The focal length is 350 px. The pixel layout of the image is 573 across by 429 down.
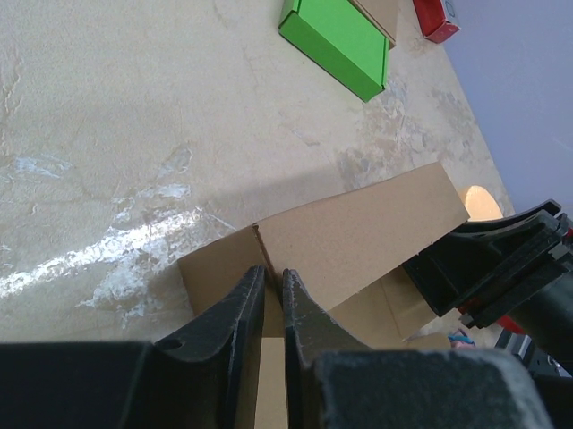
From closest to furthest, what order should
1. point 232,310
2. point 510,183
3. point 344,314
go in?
point 232,310
point 344,314
point 510,183

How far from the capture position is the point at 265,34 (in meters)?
0.315

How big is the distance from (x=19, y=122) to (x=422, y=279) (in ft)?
0.925

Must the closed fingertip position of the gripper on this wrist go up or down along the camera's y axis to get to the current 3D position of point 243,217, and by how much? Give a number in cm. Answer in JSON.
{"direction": "up", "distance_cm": 2.4}

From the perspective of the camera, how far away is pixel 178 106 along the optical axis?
24.2 centimetres

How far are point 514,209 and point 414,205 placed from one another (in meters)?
0.518

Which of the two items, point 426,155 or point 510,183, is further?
point 510,183

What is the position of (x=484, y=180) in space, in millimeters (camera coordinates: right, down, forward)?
(302, -59, 543)

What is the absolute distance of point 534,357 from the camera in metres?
0.455

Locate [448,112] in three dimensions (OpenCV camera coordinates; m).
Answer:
(0.235, -0.159, 0.522)

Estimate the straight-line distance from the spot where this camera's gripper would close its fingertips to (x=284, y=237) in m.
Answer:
0.017

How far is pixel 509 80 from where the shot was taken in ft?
1.858

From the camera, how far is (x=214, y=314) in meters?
0.093

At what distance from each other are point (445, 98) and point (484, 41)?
145mm

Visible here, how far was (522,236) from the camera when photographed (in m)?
0.223

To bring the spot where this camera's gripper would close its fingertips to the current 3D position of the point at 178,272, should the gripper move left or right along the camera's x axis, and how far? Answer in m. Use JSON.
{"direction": "left", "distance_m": 0.061}

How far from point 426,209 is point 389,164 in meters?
0.169

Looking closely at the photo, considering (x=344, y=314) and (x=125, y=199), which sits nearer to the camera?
(x=125, y=199)

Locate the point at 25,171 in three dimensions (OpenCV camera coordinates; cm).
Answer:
(-13.7, -2.4, 17.7)

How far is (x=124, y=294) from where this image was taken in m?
0.191

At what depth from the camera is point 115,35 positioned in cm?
22.6

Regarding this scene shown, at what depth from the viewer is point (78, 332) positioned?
0.174 metres

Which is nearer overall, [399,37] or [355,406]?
[355,406]

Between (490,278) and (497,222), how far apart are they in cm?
6.3

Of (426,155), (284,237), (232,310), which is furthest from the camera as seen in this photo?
(426,155)

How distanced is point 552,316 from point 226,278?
21.3 cm

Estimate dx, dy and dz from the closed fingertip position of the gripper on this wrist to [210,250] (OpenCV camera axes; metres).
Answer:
(-0.034, -0.007, 0.032)
